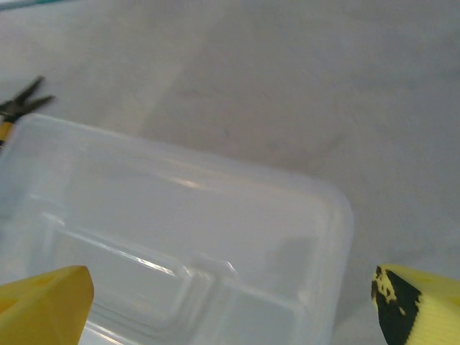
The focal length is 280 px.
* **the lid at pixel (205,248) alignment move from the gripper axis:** 24 millimetres to the left, 119 millimetres down.
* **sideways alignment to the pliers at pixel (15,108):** 292 millimetres to the left.
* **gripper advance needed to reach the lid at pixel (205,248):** 151 millimetres.
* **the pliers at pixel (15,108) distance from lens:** 383 millimetres.
